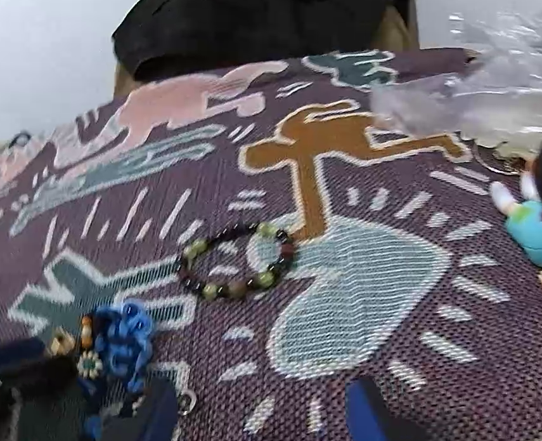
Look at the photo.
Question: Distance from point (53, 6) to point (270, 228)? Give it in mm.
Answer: 1769

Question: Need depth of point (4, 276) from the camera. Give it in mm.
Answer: 277

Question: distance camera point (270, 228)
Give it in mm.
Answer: 232

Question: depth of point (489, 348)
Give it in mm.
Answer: 146

